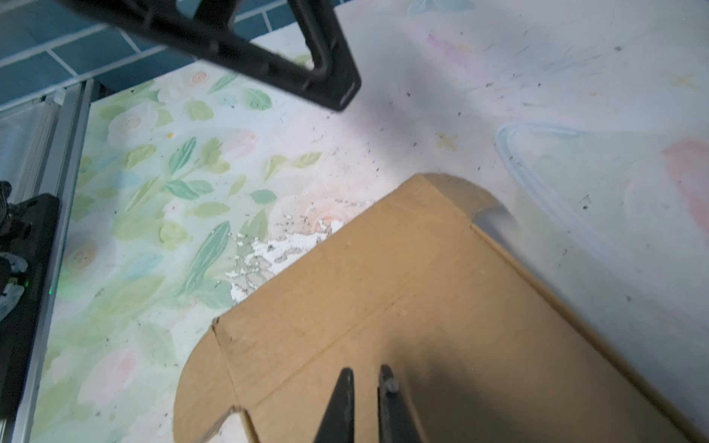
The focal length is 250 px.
From the lens, the surface at (363,206) is about 22.1 cm away.
In camera coordinates, the surface at (400,214) has a depth of 15.3 cm.
The surface at (281,388) has a depth from the camera of 12.1 cm.
From the lens, the surface at (600,380) is about 10.1 cm away.
The vector from the surface at (465,252) to the surface at (363,206) has a length of 10.4 cm.
